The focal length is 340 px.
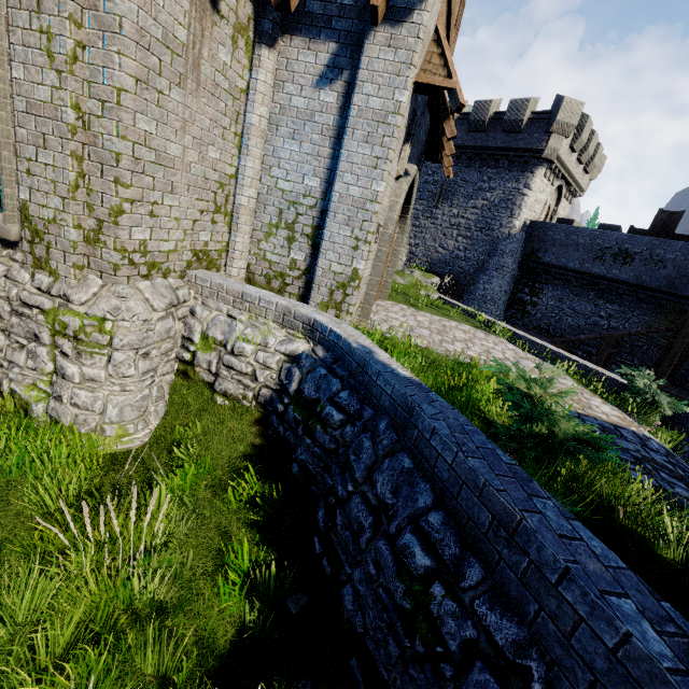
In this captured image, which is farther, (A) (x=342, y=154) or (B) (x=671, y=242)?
(B) (x=671, y=242)

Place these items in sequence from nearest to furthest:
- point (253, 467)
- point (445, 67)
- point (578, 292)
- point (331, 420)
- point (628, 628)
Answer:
point (628, 628) → point (331, 420) → point (253, 467) → point (445, 67) → point (578, 292)

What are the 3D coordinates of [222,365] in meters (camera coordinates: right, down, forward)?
(-2.08, 0.36, 5.86)

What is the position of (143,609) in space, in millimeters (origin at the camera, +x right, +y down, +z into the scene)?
(-2073, 2740, 3557)

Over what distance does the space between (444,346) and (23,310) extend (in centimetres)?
800

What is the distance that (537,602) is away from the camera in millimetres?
2188

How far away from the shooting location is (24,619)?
324 centimetres

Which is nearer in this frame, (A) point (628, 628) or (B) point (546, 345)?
(A) point (628, 628)

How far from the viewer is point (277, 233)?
7.46 metres

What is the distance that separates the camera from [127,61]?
431 centimetres

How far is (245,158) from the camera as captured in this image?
6910 mm

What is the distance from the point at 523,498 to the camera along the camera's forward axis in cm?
253

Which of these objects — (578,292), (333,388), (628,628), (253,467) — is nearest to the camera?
(628,628)

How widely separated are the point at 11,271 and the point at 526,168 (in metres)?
26.6

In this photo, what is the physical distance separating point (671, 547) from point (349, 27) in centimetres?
863

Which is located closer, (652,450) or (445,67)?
(652,450)

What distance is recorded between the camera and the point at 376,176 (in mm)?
6477

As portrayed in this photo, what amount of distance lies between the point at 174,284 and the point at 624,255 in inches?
953

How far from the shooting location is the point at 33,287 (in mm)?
5250

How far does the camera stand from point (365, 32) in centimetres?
610

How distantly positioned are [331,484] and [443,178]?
91.8 feet

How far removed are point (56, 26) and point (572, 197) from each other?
34.0 m

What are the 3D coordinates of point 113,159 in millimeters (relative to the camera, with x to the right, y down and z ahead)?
(-3113, -2489, 4645)
